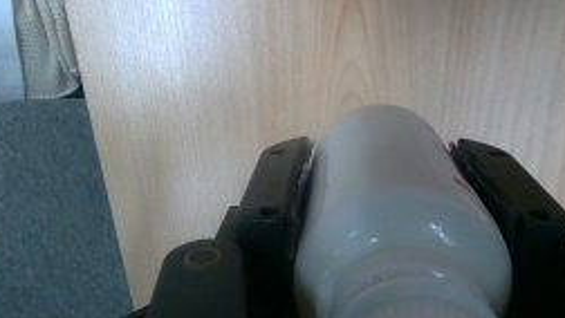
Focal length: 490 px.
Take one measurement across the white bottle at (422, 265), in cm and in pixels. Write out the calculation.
True span ≈ 3.2 cm
Edge pixels: (296, 267), (509, 264)
Apparent span = sqrt((509 - 296)^2 + (267 - 264)^2) = 213 px
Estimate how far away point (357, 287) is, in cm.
6.7
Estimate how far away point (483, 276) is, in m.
0.07
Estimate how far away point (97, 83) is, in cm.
22.5
